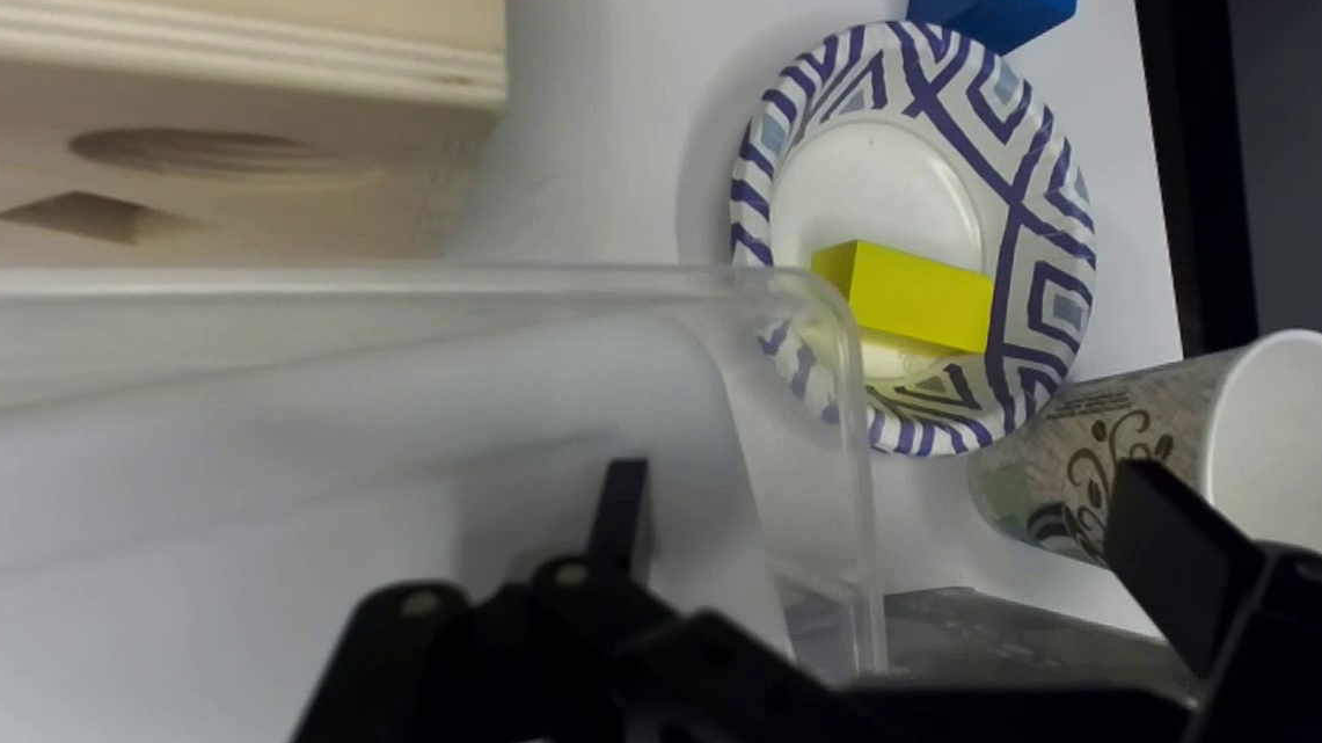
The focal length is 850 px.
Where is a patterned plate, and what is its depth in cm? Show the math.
Pixel: (901, 74)
Endpoints: (797, 58), (1050, 397)
Span in pixels = sqrt((1050 - 797)^2 + (397 - 58)^2) = 423 px
Real span: about 14.9 cm
Distance = focal length * real span / span in pixels = 850 * 14.9 / 423 = 29.9 cm
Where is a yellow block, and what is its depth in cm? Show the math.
Pixel: (922, 300)
Endpoints: (812, 270), (988, 319)
Span in pixels = sqrt((988 - 812)^2 + (319 - 270)^2) = 183 px
Real span: about 6.6 cm
Distance = focal length * real span / span in pixels = 850 * 6.6 / 183 = 30.7 cm
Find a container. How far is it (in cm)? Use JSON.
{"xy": [269, 439], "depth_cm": 14.2}
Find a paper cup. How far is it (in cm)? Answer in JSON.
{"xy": [1257, 416], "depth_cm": 26.6}
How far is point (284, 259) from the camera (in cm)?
23.3
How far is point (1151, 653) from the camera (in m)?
0.24
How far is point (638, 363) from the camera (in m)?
0.17
